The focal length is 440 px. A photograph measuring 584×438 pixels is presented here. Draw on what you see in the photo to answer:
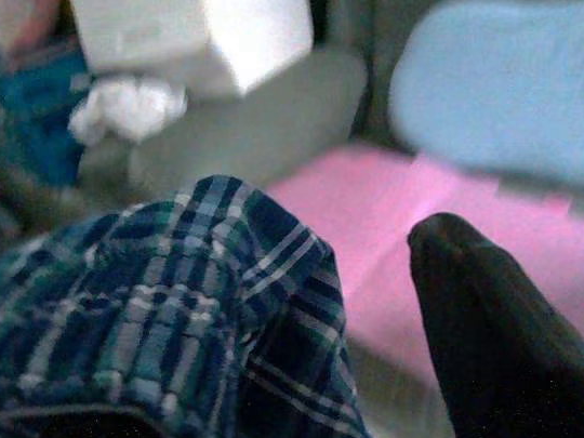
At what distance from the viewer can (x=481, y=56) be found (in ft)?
2.337

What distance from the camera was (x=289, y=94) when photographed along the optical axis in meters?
0.889

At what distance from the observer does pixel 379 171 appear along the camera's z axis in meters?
0.789

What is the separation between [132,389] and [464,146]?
772mm

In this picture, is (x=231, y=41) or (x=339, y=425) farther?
(x=231, y=41)

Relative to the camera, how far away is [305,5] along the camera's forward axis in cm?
100.9

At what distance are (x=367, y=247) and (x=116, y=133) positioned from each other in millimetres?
553

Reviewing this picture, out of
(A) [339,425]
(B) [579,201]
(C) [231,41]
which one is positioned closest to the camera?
(A) [339,425]

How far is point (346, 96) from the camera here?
0.941 metres

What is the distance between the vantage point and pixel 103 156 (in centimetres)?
85.9

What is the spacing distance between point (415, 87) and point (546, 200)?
292 millimetres

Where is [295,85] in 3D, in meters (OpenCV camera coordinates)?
(0.008, -0.275, 0.909)

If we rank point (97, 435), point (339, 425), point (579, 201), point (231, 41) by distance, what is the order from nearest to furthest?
1. point (97, 435)
2. point (339, 425)
3. point (579, 201)
4. point (231, 41)

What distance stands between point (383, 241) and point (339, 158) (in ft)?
0.861

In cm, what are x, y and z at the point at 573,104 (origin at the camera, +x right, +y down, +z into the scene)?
(41.7, -17.0, 64.8)

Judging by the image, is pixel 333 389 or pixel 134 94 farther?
pixel 134 94

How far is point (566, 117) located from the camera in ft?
2.153

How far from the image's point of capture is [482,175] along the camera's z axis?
2.455ft

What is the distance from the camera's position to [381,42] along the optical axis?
92.4cm

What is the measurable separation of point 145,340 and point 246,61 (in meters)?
0.855

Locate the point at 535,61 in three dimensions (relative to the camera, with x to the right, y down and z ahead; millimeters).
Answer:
(372, -241, 669)

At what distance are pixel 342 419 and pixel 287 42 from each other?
0.949 m

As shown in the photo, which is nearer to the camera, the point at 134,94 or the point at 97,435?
the point at 97,435
